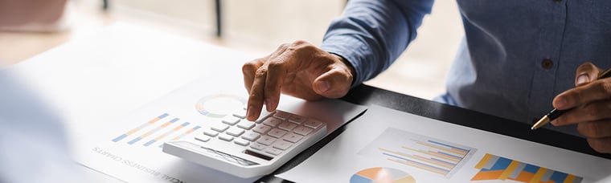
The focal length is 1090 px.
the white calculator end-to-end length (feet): 0.6
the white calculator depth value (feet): 3.9
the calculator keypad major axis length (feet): 0.5
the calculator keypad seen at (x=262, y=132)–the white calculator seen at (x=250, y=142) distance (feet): 0.1
